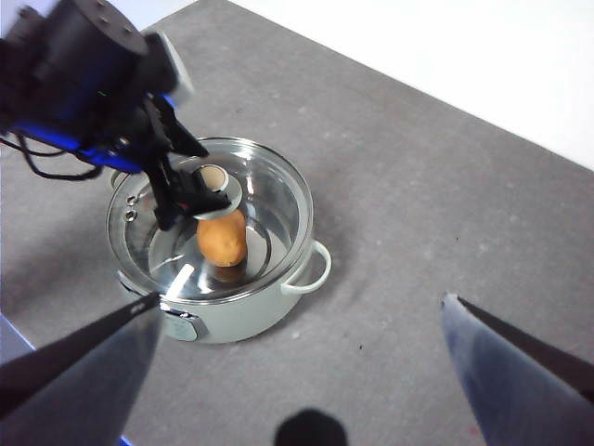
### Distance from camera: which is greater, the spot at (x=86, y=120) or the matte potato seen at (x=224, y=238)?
the matte potato seen at (x=224, y=238)

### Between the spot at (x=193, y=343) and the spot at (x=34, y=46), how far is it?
approximately 38.1 cm

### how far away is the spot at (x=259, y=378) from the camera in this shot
approximately 52.3 cm

